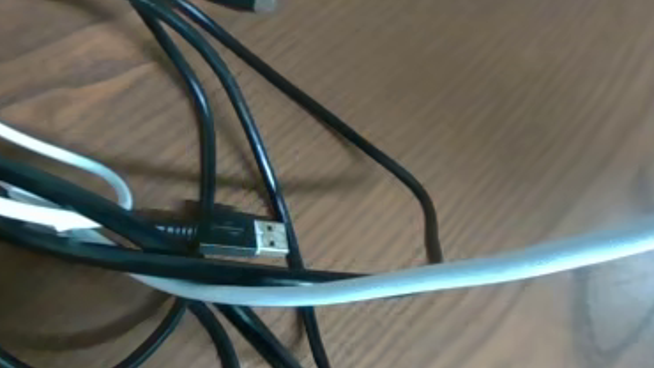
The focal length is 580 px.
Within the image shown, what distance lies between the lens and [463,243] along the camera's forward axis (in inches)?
9.78

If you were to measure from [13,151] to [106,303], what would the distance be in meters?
0.06

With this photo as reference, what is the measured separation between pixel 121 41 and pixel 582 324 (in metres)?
0.23

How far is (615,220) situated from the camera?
0.30 meters

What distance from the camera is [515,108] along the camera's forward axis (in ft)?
0.96

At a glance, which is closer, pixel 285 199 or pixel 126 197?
pixel 126 197

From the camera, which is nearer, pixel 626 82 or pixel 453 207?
pixel 453 207

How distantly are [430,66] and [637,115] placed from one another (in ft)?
0.46

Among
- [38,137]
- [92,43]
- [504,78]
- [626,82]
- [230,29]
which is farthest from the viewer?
[626,82]

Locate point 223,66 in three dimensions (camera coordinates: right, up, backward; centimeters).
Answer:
(-3.9, 4.3, -21.6)

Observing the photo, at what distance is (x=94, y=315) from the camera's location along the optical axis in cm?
17.4

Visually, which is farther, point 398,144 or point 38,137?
point 398,144

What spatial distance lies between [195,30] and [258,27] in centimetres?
3.3

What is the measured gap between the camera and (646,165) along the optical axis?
0.32 m

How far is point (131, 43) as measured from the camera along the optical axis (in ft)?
0.70

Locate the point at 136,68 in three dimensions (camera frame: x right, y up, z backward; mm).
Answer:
(-69, 42, -211)

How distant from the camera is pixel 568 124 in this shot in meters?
0.30

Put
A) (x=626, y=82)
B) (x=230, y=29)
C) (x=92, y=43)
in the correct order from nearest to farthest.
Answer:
(x=92, y=43) → (x=230, y=29) → (x=626, y=82)

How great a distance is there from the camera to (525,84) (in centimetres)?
30.2

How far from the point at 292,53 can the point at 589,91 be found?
0.17m

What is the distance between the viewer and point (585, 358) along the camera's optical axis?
0.26m

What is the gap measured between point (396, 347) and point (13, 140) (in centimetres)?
15.3

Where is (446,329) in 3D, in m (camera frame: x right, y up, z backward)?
(0.048, -0.059, -0.229)
